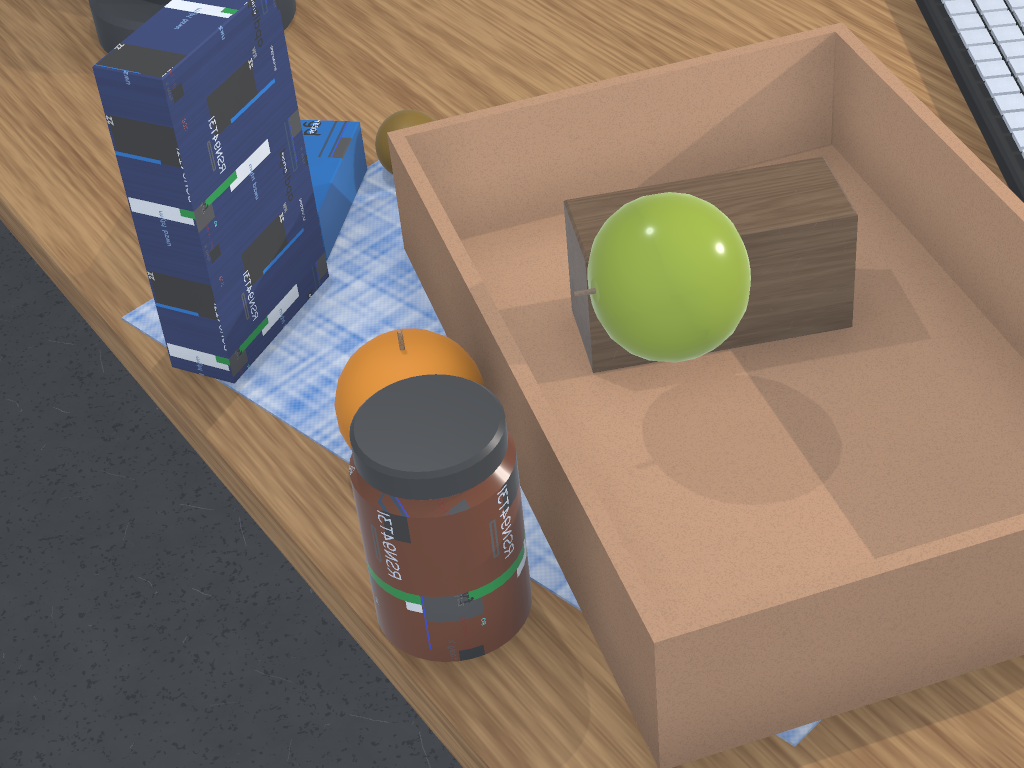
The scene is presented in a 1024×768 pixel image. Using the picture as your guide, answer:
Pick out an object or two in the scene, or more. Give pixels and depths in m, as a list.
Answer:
- box [215, 177]: 0.844 m

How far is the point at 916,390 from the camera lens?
852mm

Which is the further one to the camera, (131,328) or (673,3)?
(673,3)

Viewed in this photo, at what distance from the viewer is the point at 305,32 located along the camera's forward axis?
1.180 m

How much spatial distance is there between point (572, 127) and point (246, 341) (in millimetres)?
210

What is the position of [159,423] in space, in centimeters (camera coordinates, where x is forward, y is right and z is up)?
(210.8, -41.6, -4.7)

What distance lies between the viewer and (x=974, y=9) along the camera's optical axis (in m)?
1.097

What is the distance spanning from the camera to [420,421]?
70.3 cm

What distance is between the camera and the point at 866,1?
115.0 centimetres

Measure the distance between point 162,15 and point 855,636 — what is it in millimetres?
426

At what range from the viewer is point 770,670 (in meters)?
0.681

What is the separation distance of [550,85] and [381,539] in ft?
1.546

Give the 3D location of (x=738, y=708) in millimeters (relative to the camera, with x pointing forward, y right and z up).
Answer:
(689, 87, -125)

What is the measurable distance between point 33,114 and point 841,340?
1.791 ft

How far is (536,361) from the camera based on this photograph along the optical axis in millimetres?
892

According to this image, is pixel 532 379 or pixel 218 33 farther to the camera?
pixel 218 33

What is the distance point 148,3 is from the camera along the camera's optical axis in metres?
1.155

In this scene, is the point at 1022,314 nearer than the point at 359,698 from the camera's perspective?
Yes
